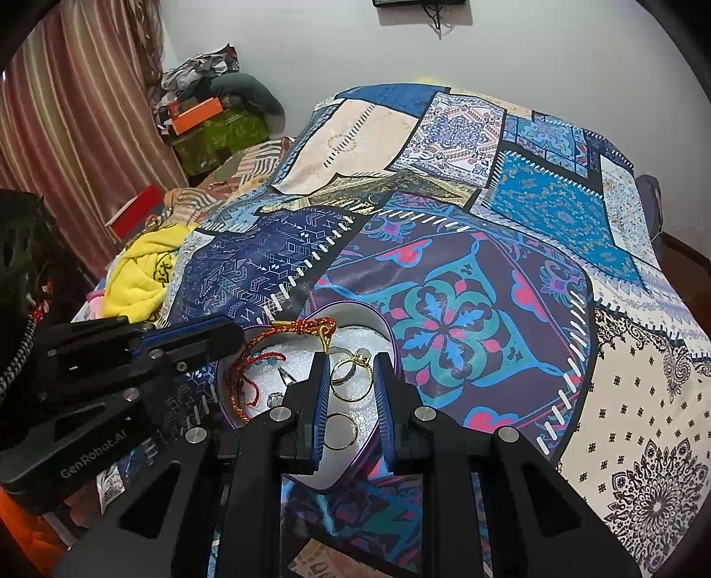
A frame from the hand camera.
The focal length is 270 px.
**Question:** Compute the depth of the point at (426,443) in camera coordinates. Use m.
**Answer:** 0.069 m.

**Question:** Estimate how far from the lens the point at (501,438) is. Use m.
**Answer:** 0.061 m.

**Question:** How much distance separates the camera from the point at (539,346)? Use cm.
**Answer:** 13.4 cm.

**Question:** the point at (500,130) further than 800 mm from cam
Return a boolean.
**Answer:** False

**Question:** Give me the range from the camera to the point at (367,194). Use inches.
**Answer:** 10.4 in.

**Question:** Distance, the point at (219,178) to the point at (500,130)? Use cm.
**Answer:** 95.7 cm.

